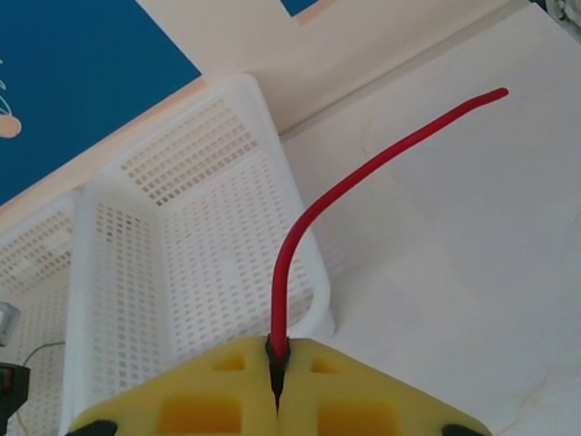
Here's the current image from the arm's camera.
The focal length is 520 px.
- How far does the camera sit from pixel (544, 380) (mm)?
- 395 millimetres from the camera.
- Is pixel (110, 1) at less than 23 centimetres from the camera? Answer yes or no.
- no
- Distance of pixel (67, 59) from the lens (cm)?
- Depth: 54.8 centimetres.
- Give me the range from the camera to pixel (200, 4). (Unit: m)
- That's 0.532 metres.
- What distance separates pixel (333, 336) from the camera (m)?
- Roughly 0.494 metres from the viewpoint.
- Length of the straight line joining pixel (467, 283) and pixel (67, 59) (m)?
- Around 0.468 metres, point to point.
